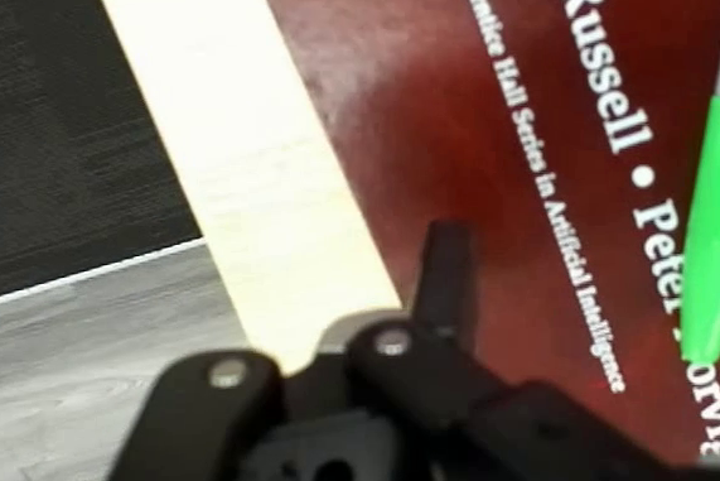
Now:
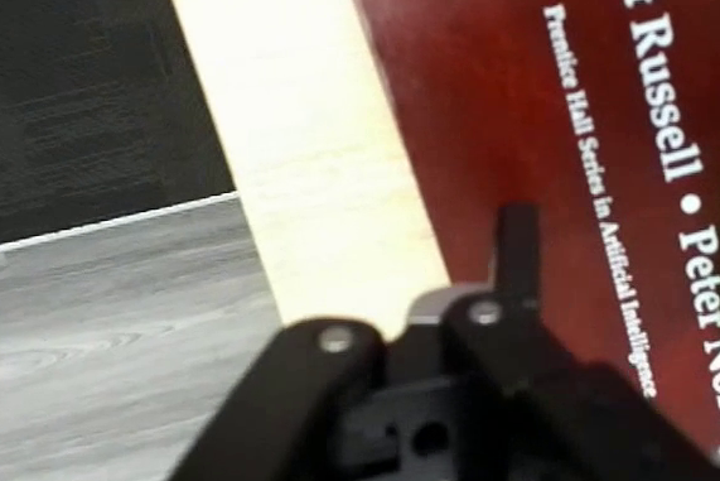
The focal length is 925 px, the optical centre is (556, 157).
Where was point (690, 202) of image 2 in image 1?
[642, 175]
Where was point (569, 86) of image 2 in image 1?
[496, 53]
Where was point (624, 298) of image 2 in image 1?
[580, 284]
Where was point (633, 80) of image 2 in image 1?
[566, 42]
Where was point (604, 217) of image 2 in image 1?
[549, 196]
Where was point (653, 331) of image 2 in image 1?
[615, 319]
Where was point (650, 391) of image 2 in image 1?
[617, 387]
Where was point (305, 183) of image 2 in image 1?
[253, 180]
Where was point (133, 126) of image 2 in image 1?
hidden
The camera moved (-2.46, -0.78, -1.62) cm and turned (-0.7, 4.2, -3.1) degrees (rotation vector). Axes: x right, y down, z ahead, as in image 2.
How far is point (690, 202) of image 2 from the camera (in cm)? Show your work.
Match in image 1: (642, 175)
Lens distortion: small
Without the rotation = (642, 175) rotated by (0.7, -4.2, 3.1) degrees = (573, 166)
Parallax in x = 573 − 690 = -117 px
Pixels from centre = 573 − 556 = 17 px
Depth = (focal length × move right − pixels from centre × move ahead) ÷ parallax = (925 × (-2.46) − 17 × (-1.62)) ÷ (-117) = (-2275.5 − (-27.54)) ÷ (-117) = -2247.96 ÷ (-117) = 19.2 cm
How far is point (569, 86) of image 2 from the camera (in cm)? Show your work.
Match in image 1: (496, 53)
Lens distortion: small
Without the rotation = (496, 53) rotated by (0.7, -4.2, 3.1) degrees = (433, 36)
Parallax in x = 433 − 569 = -136 px
Pixels from centre = 433 − 556 = -123 px
Depth = (focal length × move right − pixels from centre × move ahead) ÷ parallax = (925 × (-2.46) − (-123) × (-1.62)) ÷ (-136) = (-2275.5 − 199.26) ÷ (-136) = -2474.76 ÷ (-136) = 18.2 cm
